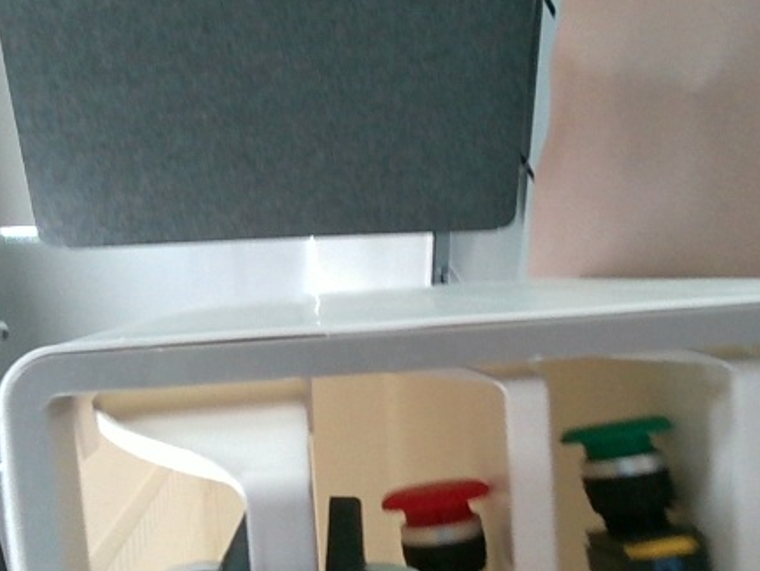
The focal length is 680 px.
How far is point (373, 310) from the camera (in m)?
0.237
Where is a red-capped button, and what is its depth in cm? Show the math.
Location: (435, 505)
Edges: (433, 482), (441, 525)
Size in the image = sqrt((441 - 433)^2 + (525 - 482)^2) = 44 px
True size ≈ 1.5 cm
Distance from the camera = focal length * true size / size in the image = 680 * 1.5 / 44 = 23.2 cm
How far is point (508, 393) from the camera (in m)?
0.185
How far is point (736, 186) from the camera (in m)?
0.334
